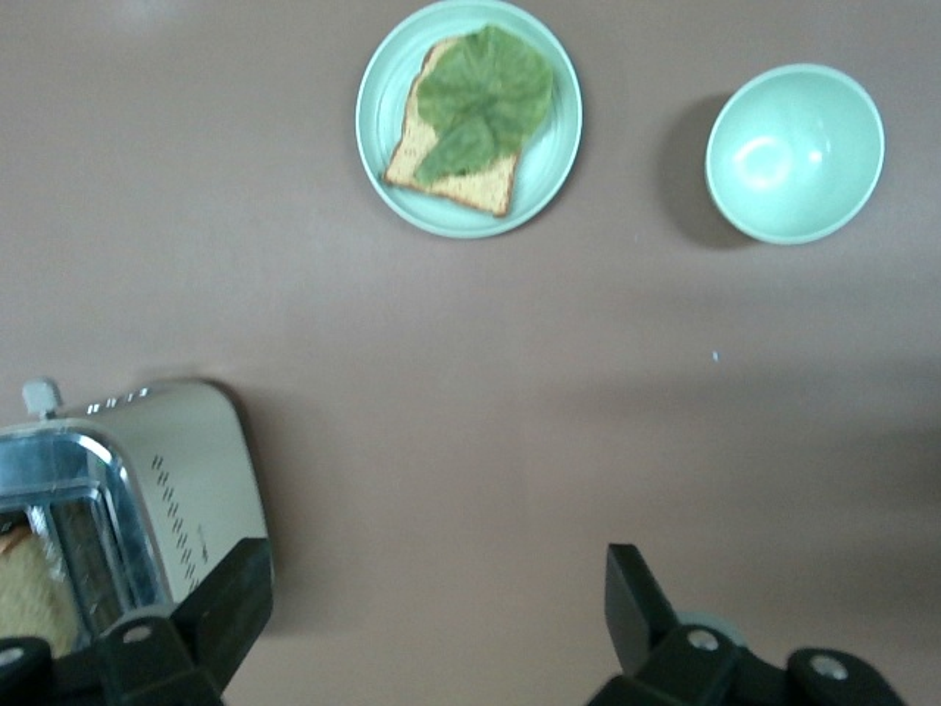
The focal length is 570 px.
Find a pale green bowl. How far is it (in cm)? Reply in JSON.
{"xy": [796, 150], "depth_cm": 48.6}
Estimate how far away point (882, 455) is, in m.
0.531
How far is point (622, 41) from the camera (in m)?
0.495
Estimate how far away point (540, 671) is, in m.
0.600
